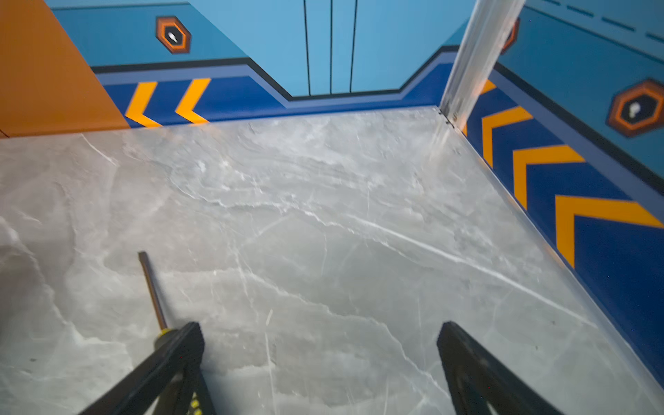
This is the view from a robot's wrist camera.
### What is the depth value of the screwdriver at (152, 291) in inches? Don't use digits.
eight inches

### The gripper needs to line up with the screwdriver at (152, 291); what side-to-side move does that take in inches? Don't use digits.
six inches left

